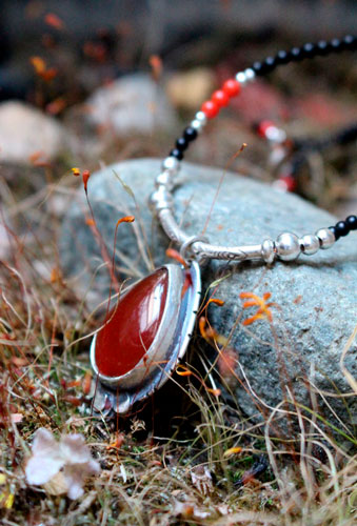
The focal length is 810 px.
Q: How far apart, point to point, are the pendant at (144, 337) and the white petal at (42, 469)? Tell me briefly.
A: Best guess: 0.04 m.
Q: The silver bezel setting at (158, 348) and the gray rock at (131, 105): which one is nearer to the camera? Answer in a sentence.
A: Pretty sure it's the silver bezel setting.
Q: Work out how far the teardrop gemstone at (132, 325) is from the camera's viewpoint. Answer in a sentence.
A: It's about 0.20 m away.
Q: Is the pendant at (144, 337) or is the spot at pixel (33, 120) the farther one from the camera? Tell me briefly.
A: Probably the spot at pixel (33, 120).
